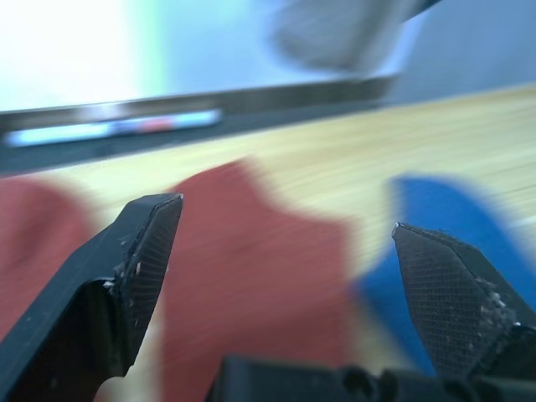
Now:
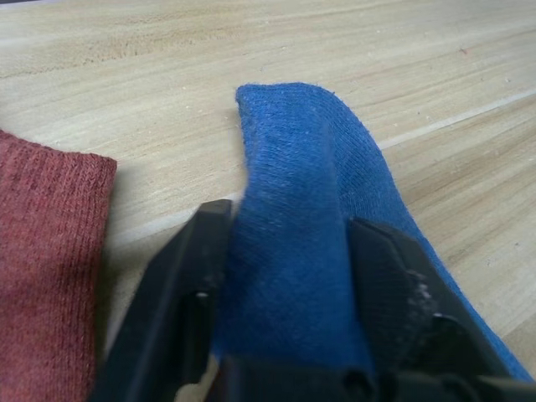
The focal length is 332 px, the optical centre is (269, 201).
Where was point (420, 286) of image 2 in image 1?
on the gripper
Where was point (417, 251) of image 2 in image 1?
on the gripper
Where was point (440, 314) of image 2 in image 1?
on the gripper
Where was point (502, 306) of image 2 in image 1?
out of view
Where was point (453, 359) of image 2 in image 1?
on the gripper
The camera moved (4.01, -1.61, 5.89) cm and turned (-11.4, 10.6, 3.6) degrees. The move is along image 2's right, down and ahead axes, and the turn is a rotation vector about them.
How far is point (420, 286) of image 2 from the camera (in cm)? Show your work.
Match in image 1: it moves with the camera, so can't triangulate
Depth by eye ≈ 6.7 cm
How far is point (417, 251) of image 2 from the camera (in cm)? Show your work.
Match in image 1: it moves with the camera, so can't triangulate
Depth by eye ≈ 7.6 cm
